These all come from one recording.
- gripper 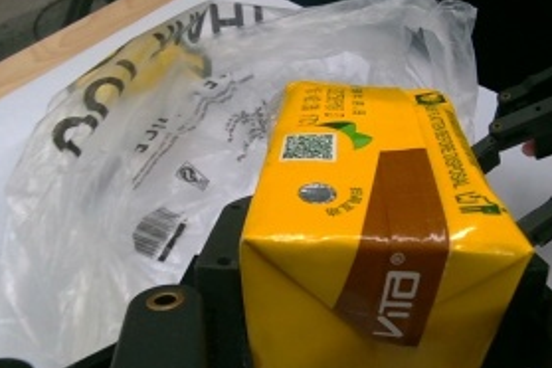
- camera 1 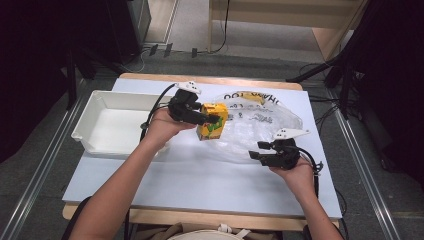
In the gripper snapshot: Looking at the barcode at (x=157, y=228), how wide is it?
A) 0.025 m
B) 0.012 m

A

